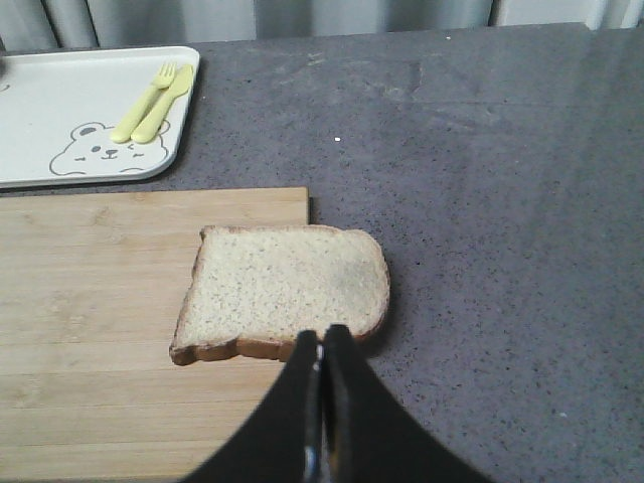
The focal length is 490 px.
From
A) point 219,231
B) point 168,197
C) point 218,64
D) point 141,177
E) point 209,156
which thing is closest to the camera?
point 219,231

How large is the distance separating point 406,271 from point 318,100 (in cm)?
26.7

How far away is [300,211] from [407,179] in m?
0.11

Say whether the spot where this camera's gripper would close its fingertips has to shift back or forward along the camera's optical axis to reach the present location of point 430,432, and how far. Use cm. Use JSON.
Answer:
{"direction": "forward", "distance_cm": 17.6}

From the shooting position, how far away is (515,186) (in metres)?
0.45

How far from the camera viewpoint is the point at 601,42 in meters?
0.64

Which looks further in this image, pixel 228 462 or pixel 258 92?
pixel 258 92

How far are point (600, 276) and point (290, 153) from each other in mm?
290

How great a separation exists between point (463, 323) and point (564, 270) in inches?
3.76

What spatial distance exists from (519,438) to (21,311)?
1.098 feet

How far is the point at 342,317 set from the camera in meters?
0.32

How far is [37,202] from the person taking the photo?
43.0 cm

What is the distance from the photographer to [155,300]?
35.2 centimetres

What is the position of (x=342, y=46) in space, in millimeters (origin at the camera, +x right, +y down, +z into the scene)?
(32, -244, 662)

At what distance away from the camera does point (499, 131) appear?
1.664ft

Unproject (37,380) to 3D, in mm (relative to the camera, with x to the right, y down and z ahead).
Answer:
(-175, 94, 311)

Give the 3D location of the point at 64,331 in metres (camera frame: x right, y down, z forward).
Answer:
(-0.171, 0.068, 0.336)

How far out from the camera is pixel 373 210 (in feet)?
1.41

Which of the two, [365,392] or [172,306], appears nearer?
[365,392]

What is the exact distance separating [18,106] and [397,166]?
1.441 feet

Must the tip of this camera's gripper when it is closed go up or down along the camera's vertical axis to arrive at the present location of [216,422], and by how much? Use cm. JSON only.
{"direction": "down", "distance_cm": 7.9}

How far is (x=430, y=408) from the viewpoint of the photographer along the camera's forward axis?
0.30 m

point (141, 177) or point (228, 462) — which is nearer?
point (228, 462)

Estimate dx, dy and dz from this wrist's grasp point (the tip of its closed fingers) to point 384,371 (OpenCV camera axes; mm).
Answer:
(40, 60, 205)

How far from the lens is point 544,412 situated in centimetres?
29.9

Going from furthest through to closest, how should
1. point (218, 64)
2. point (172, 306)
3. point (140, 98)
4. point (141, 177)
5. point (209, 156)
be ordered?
point (218, 64) > point (140, 98) > point (209, 156) > point (141, 177) > point (172, 306)

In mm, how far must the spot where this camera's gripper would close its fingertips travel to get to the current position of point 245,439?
47
